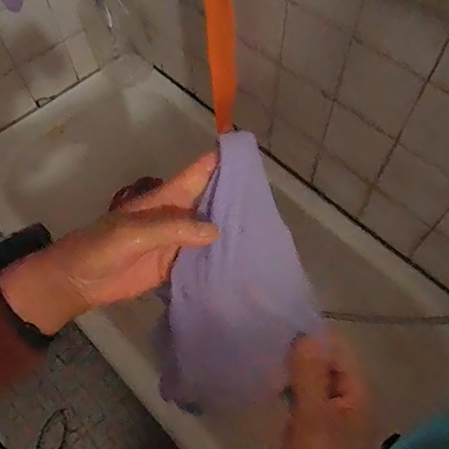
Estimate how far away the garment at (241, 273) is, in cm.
33.1
